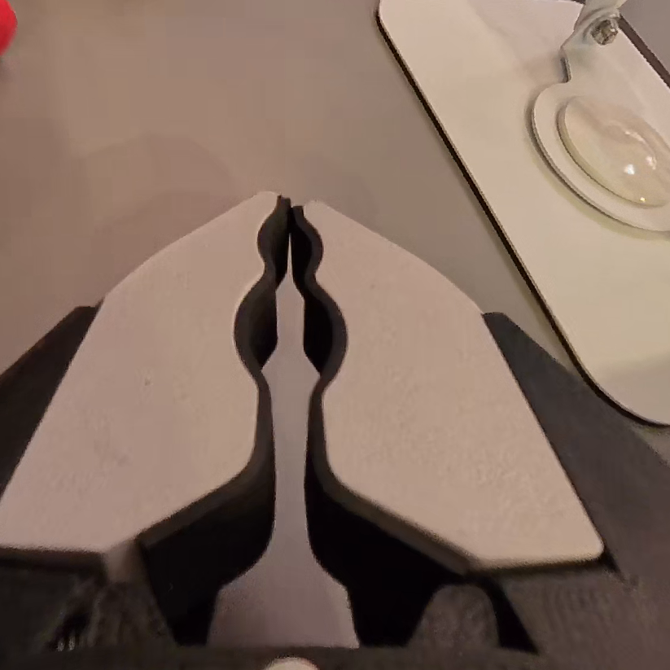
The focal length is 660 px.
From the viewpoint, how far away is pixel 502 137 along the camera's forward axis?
278 millimetres

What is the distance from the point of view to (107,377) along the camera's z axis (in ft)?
0.275

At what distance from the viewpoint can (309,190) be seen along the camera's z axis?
228 millimetres

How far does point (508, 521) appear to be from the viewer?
7.3 centimetres

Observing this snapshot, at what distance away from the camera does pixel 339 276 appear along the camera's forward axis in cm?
10.3

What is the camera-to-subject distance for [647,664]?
6.3 centimetres

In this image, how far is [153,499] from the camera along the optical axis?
0.234 feet

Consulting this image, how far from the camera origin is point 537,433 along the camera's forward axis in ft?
0.268
